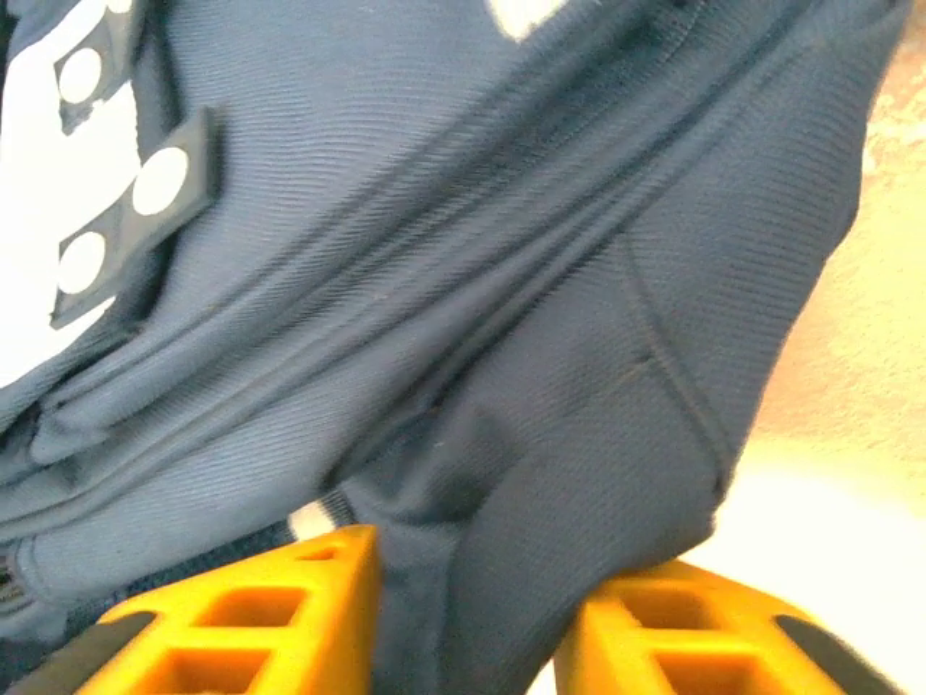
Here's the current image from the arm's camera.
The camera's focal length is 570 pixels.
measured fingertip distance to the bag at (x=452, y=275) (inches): 2
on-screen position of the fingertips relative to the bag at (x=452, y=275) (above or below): below
